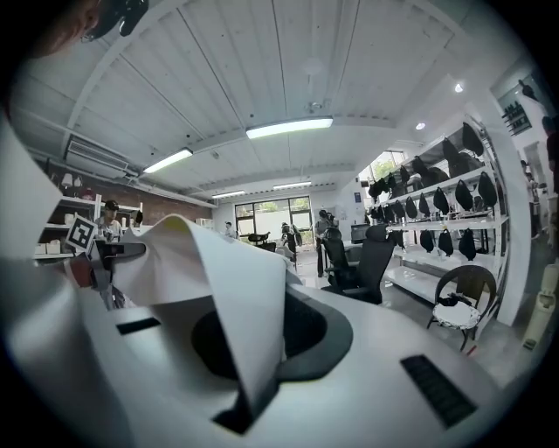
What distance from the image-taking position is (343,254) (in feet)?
4.610

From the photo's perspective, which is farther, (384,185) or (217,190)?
(217,190)

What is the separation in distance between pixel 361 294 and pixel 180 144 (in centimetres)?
331.6

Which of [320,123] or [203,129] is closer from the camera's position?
[320,123]

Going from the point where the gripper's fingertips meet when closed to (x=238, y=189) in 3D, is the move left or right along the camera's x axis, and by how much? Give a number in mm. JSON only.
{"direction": "left", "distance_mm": 1400}

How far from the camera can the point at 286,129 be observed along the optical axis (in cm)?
157.4

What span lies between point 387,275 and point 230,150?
12.201 feet

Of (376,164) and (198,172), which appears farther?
(376,164)

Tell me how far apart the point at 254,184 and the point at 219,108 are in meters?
2.915

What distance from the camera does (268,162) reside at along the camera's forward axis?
311.3 cm

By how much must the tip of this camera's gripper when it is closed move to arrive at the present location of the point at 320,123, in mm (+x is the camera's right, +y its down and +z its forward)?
(553, -1313, 1368)

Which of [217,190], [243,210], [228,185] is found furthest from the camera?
[243,210]

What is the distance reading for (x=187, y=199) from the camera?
397.0 cm

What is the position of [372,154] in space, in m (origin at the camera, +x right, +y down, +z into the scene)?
(2.389, -1.652, 2.739)

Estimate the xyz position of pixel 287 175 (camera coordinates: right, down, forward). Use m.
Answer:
(0.257, -1.249, 3.634)

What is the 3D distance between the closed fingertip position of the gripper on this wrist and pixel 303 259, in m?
4.472

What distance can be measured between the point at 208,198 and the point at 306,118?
447.2 cm

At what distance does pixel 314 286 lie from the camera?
232.5 cm

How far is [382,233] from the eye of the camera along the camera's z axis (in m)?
1.071

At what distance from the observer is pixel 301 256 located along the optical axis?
15.165 feet

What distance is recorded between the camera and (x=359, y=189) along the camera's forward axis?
15.056 feet

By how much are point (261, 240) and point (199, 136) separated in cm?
204.2

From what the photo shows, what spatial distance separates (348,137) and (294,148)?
111.8 centimetres

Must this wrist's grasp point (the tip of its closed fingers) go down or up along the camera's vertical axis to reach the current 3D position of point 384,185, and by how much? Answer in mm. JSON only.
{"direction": "up", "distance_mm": 584}

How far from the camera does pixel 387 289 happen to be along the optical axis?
1.650 metres

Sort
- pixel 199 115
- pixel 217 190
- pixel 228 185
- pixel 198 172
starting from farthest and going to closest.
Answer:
1. pixel 217 190
2. pixel 228 185
3. pixel 198 172
4. pixel 199 115

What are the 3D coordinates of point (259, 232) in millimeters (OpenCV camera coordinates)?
(-697, 478, 4790)
